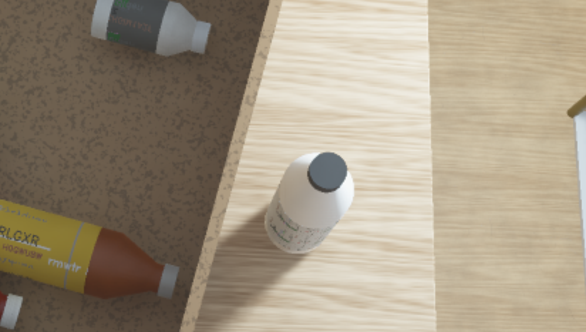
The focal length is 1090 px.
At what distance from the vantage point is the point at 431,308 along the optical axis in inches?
41.11

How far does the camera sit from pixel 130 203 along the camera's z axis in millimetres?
1030

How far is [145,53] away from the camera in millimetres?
1072

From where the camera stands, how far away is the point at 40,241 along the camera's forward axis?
94.8 cm

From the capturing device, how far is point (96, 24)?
1.029 metres

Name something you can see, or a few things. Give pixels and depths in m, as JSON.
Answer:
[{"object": "bottle", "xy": [147, 23], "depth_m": 1.026}]

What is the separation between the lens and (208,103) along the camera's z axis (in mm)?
1066

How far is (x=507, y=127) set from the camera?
2.100 metres
